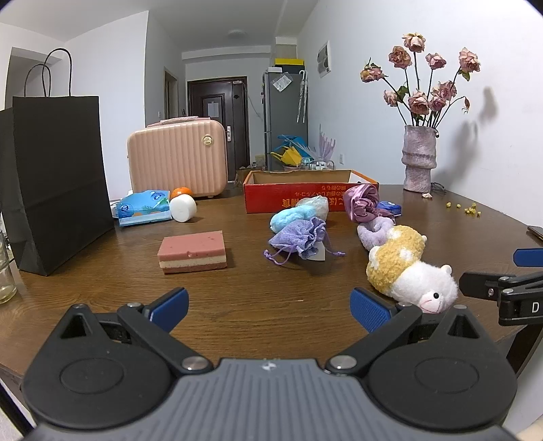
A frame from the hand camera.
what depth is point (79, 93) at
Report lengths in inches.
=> Roughly 85.1 in.
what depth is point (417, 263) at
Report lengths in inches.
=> Roughly 9.9 in.
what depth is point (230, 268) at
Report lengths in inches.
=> Roughly 14.2 in.
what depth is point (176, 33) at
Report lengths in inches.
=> Roughly 112.5 in.
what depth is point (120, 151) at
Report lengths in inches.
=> Roughly 100.1 in.
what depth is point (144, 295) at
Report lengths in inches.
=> Roughly 11.6 in.
